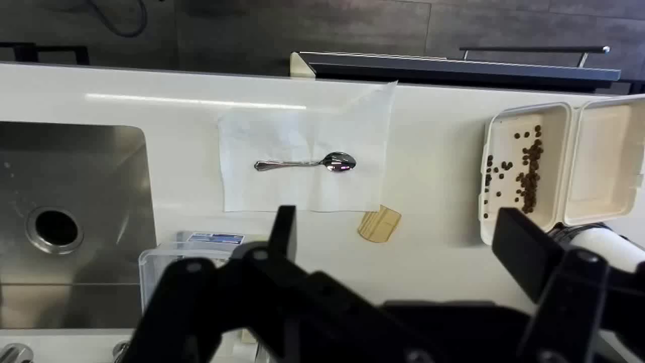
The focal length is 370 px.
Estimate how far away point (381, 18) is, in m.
1.335
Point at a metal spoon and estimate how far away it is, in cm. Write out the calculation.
Location: (335, 161)
Edge pixels: (255, 162), (356, 162)
Span in pixels = 356 - 255 = 101 px
Actual span ≈ 17.0 cm
Distance = focal length × actual span / span in pixels = 370 × 17.0 / 101 = 62.3 cm
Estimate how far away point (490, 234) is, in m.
0.683
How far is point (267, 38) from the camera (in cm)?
133.6
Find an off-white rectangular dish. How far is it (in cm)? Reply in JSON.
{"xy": [551, 156], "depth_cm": 63.5}
